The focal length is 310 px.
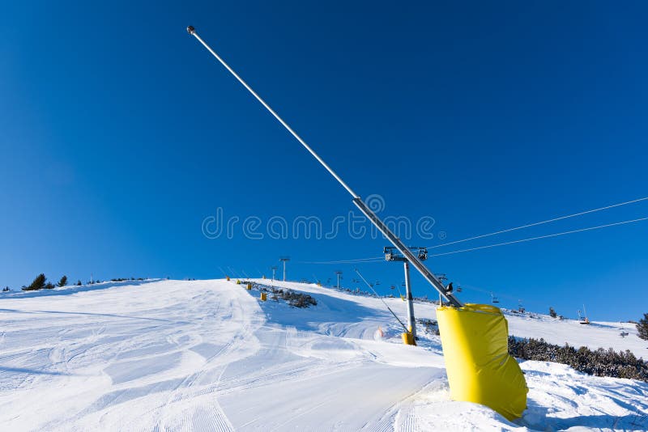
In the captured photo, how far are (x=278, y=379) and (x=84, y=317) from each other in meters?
9.48

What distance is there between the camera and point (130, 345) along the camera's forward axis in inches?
304

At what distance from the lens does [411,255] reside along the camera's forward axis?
12.8 feet

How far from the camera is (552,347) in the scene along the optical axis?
14.0 metres

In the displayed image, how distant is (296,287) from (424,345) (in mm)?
22226

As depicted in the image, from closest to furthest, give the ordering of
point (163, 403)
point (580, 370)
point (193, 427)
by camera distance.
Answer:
1. point (193, 427)
2. point (163, 403)
3. point (580, 370)

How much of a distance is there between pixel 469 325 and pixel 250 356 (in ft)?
18.2

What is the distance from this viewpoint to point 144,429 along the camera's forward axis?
3.08 metres

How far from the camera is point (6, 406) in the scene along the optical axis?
3.72 meters

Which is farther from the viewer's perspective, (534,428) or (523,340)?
(523,340)

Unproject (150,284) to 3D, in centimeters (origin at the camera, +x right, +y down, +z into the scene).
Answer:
(-1606, 633, 2878)

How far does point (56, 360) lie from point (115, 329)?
3417 millimetres

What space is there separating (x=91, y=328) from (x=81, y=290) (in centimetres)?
1576

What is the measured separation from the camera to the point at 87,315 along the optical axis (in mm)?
11305

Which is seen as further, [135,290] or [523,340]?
[135,290]

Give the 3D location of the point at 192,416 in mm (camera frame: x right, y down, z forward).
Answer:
(-1448, 2205, 3424)

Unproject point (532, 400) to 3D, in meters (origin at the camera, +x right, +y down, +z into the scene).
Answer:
(2.73, 2.43, 4.08)

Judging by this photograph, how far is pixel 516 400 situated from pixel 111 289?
27.3 metres

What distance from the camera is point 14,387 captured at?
4496 mm

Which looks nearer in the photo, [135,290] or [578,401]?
[578,401]

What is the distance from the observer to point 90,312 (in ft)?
39.8

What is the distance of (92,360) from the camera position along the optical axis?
20.6ft

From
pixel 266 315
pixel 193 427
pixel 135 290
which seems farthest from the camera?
pixel 135 290
